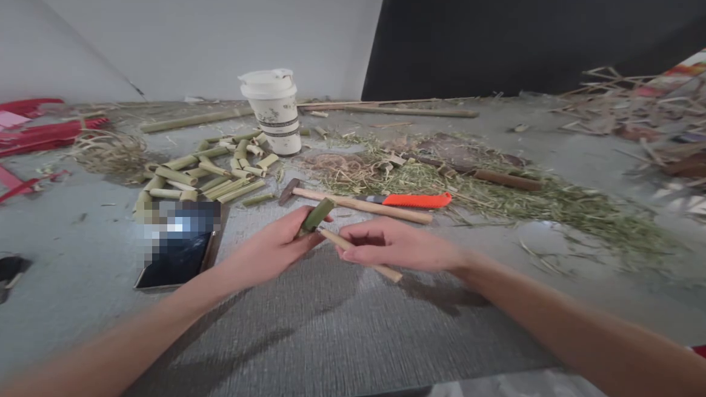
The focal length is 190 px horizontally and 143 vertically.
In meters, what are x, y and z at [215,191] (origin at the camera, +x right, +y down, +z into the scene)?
(-0.245, -0.017, 0.314)

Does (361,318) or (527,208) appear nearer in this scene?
(361,318)

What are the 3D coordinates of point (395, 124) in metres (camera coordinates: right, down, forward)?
(0.119, -0.280, 0.572)

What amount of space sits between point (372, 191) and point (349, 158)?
0.12 m

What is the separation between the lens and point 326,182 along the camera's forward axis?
372mm

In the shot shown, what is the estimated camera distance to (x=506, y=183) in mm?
417

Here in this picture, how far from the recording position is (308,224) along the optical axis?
0.23 metres

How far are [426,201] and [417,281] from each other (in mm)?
173

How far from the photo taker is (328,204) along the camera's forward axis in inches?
8.95

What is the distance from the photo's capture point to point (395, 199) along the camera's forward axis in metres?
0.35

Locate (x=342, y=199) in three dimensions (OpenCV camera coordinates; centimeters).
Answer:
(-2.0, 0.2, 33.4)

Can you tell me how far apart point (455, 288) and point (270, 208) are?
0.31 metres

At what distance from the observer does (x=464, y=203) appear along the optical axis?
374 mm

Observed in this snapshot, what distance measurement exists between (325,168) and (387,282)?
11.45 inches

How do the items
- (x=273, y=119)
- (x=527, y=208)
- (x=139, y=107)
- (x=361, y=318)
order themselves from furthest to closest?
(x=139, y=107) > (x=527, y=208) > (x=273, y=119) > (x=361, y=318)

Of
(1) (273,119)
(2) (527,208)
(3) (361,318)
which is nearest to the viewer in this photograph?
(3) (361,318)

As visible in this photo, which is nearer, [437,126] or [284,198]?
[284,198]

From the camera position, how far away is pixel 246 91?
0.28 meters

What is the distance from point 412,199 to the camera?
0.35 m

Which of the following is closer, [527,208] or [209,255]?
[209,255]

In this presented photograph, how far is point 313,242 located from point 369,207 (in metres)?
0.14

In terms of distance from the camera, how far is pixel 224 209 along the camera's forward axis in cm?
30.6

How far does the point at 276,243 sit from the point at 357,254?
86 millimetres
